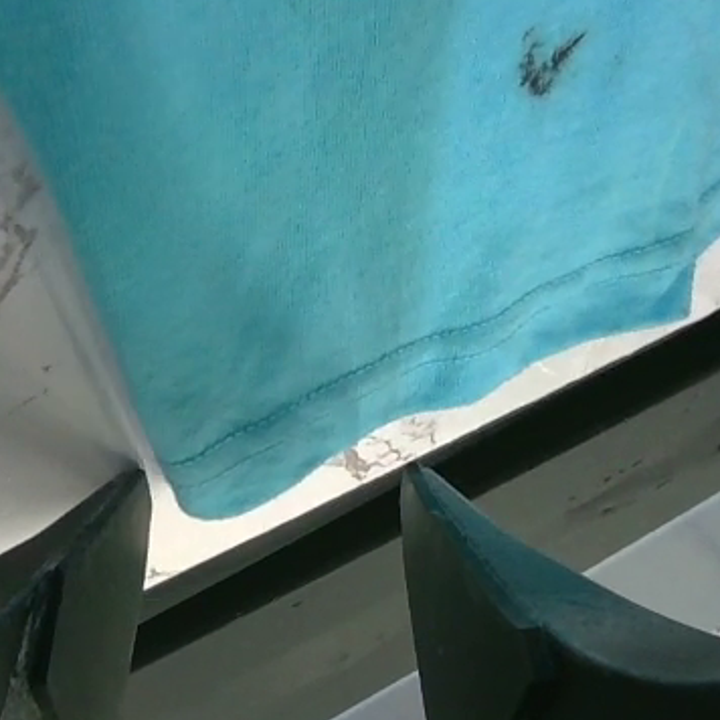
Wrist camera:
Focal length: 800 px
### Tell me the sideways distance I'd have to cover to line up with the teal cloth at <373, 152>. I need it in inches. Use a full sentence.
Centering the tool tip on the teal cloth at <373, 152> calls for a sideways translation of 0.6 inches to the right.

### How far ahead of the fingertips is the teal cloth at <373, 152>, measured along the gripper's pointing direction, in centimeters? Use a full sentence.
Along the tool axis, the teal cloth at <373, 152> sits beyond the tool tip by 1.9 centimeters.

